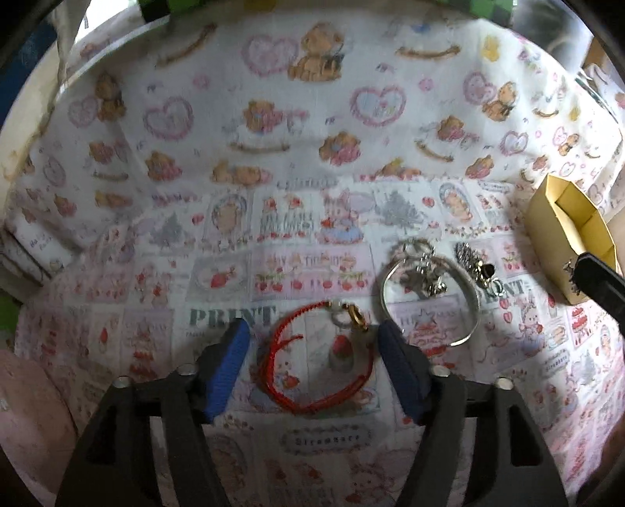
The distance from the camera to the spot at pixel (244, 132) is 13 centimeters.
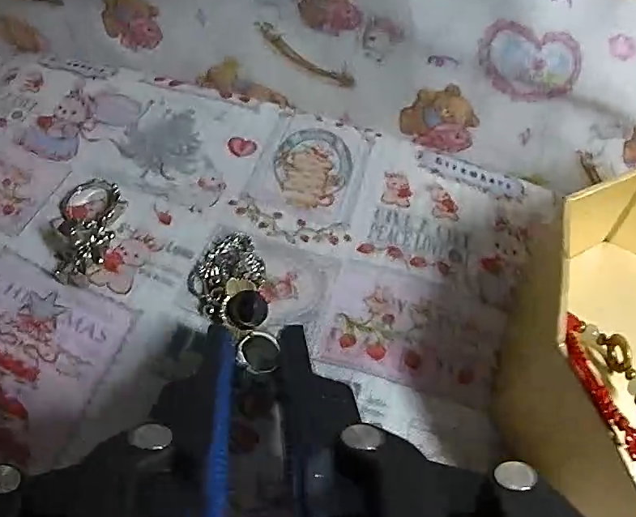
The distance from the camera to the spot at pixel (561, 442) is 10 centimeters.
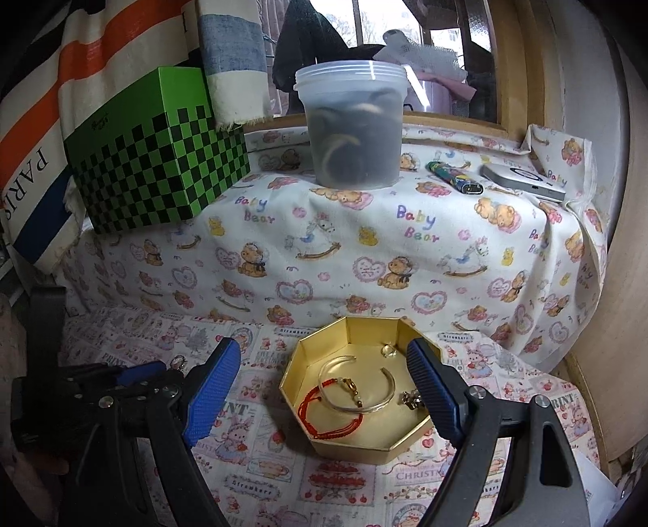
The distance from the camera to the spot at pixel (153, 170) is 15 centimeters.
